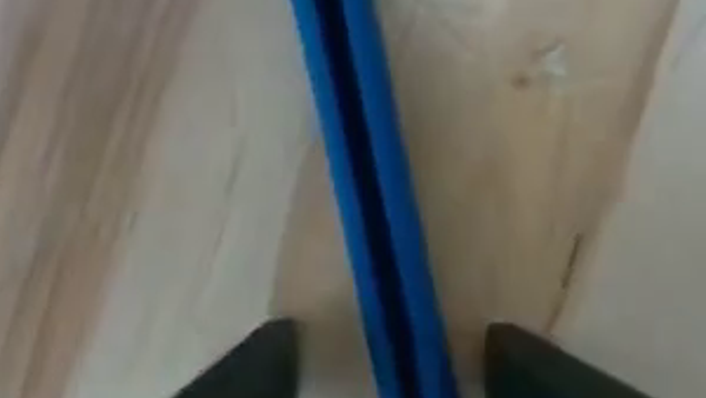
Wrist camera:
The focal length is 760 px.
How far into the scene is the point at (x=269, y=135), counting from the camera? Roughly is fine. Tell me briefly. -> The point at (x=269, y=135) appears at a camera distance of 0.10 metres.
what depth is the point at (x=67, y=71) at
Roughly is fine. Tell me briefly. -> The point at (x=67, y=71) lies at roughly 0.10 metres from the camera.
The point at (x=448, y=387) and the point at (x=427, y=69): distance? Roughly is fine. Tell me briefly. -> The point at (x=427, y=69) lies at a distance from the point at (x=448, y=387) of about 0.04 metres.
